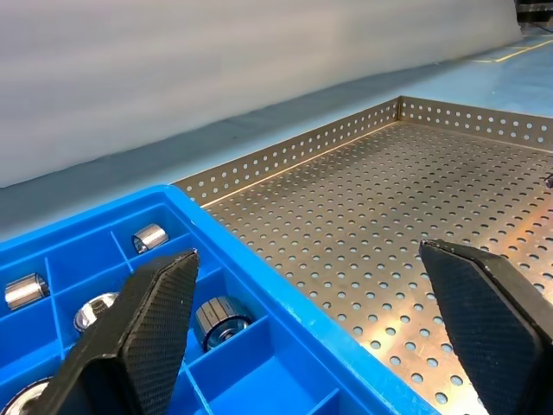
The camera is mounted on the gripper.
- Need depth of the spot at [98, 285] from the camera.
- Around 24 centimetres.
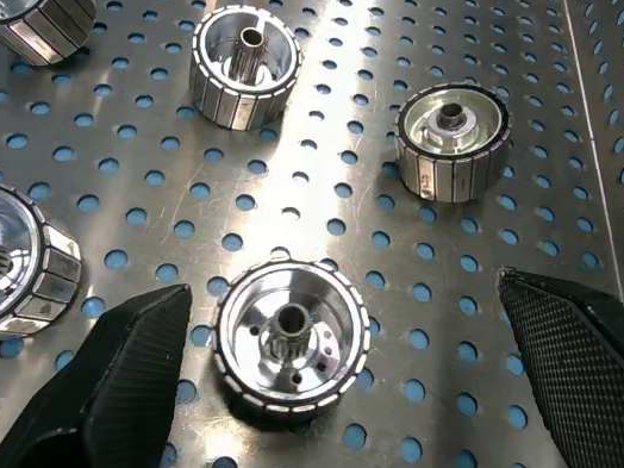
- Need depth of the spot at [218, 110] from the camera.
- Around 17 centimetres.
